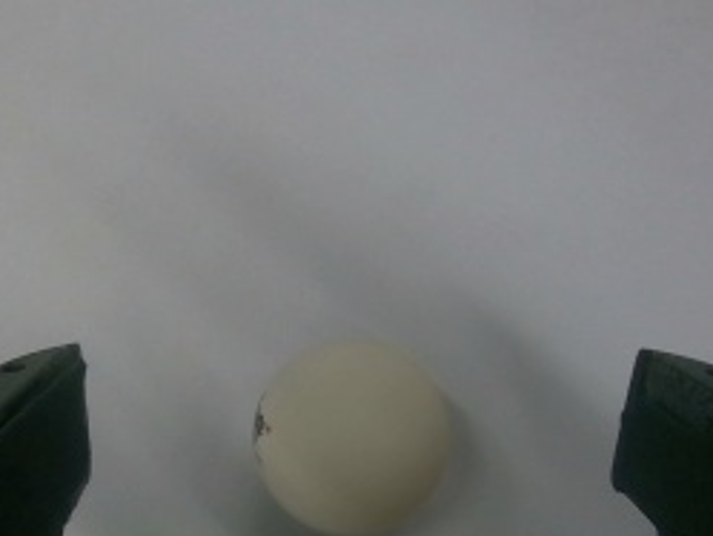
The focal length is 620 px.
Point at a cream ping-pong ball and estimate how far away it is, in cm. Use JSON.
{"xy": [356, 437], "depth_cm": 11.5}
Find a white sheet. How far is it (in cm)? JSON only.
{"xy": [299, 159], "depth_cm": 17.7}
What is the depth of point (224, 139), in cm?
17.8
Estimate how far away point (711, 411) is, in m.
0.074
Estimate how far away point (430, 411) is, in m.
0.121
